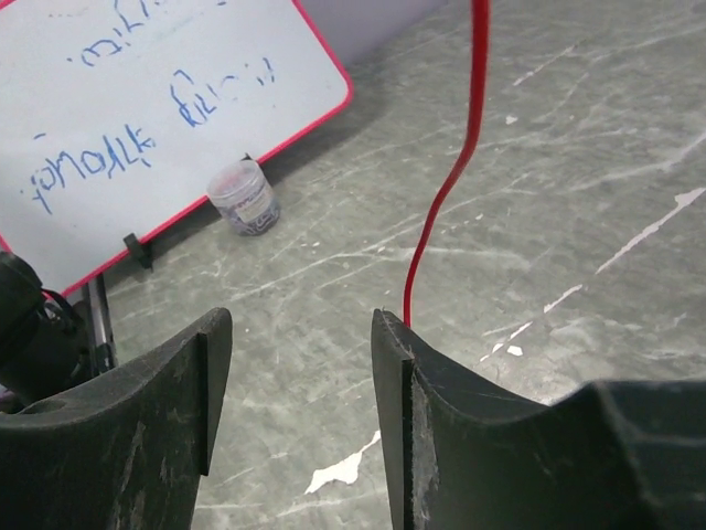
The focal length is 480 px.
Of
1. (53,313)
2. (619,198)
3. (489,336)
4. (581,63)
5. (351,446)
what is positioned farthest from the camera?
(581,63)

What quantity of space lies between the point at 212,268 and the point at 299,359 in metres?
0.17

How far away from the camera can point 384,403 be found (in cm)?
11.8

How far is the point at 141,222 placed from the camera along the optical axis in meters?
0.51

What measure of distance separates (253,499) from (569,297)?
0.23 metres

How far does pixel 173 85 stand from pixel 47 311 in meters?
0.27

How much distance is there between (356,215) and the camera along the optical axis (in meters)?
0.45

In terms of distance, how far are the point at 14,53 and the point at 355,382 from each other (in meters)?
0.50

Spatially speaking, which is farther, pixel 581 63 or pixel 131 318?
pixel 581 63

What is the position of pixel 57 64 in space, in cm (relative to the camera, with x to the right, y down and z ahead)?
(-32.0, -21.7, 49.2)

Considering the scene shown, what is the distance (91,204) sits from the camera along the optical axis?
0.50 metres

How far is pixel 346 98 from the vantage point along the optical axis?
53.6cm

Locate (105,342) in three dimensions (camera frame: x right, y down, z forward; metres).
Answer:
(-0.241, 0.076, 0.447)

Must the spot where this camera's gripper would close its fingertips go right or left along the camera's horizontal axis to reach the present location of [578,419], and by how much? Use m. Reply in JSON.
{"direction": "right", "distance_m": 0.034}

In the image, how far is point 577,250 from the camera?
337 mm

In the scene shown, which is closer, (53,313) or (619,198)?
(619,198)

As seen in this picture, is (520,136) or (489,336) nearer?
(489,336)

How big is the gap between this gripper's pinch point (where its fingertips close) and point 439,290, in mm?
220

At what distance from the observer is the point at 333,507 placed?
0.889ft

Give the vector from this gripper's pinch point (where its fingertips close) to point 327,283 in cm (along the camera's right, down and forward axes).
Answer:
(-0.6, -0.3, 25.2)

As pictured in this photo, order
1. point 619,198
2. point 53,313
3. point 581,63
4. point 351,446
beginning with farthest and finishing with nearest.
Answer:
point 581,63 > point 53,313 > point 619,198 > point 351,446

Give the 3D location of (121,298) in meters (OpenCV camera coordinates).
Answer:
(-0.247, 0.036, 0.493)

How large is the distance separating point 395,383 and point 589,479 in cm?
6.6

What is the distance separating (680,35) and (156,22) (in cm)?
52.6

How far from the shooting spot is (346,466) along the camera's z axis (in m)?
0.28

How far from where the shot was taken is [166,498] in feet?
0.28

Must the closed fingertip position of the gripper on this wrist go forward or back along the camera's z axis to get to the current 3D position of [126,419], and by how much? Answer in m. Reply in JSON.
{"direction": "back", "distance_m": 0.080}
